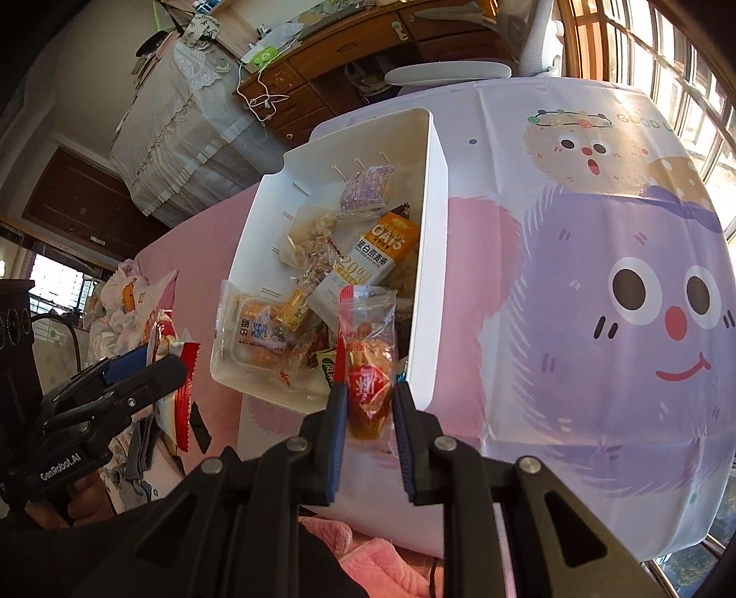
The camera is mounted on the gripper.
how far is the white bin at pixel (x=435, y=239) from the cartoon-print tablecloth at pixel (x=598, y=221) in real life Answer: Approximately 18.3 cm.
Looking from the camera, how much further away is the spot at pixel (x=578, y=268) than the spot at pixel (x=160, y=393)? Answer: The spot at pixel (x=578, y=268) sits 9.3 cm further back.
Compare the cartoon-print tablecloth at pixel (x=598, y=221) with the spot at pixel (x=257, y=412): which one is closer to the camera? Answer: Going with the cartoon-print tablecloth at pixel (x=598, y=221).
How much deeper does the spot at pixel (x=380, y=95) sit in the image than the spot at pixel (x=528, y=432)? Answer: Around 95.4 cm, I think.
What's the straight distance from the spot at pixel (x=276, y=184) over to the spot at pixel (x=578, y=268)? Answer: 40.0 cm or so.
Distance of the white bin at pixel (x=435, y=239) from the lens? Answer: Somewhere near 23.2 cm.
